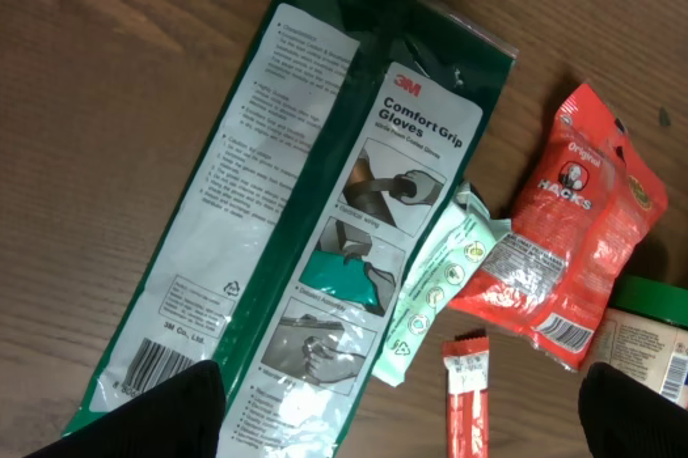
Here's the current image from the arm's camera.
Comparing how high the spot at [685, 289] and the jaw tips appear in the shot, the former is higher.
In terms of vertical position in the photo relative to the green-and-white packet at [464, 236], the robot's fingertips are further down.
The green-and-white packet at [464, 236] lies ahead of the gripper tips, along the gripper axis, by 0.158 m.
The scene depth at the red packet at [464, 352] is 0.284 m.
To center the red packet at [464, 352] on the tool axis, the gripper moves 0.044 m right and 0.123 m down.
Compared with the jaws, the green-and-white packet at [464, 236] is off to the right.
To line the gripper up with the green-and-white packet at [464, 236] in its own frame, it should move 0.040 m right and 0.040 m down.
